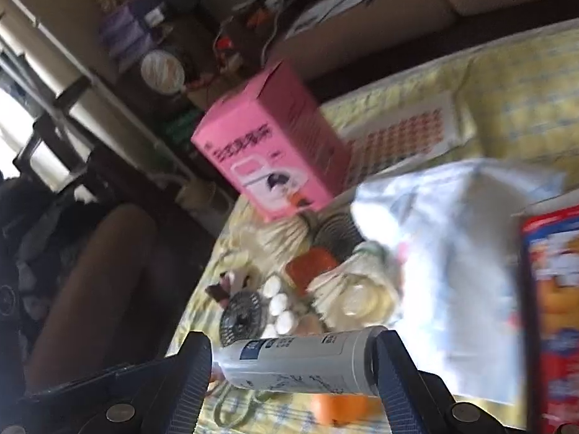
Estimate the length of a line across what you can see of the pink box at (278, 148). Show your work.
Physical size ≈ 13.1 cm
Endpoints: (231, 182), (323, 116)
Size in pixels = √((323 − 231)² + (182 − 116)²) = 113 px
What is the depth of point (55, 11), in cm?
136.2
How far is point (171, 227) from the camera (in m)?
1.005
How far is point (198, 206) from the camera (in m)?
1.261
